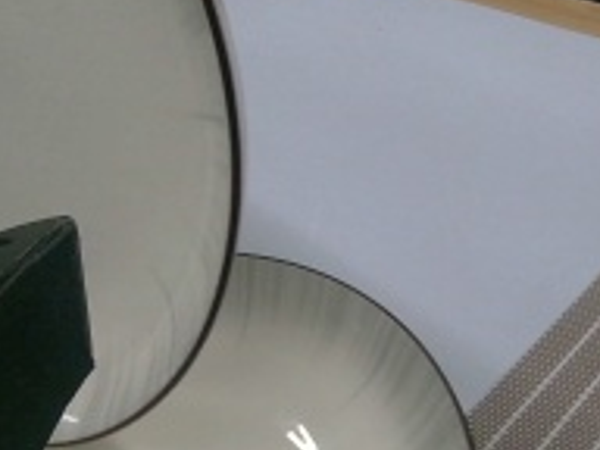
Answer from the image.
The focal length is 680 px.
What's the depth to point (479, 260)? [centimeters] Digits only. 27.8
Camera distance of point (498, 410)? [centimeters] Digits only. 22.2
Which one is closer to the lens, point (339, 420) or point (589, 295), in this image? point (339, 420)
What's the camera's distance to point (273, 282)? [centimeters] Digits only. 23.0
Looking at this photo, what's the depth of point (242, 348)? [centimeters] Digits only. 23.6
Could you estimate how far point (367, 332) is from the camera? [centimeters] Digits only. 21.1
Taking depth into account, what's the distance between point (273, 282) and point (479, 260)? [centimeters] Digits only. 9.6
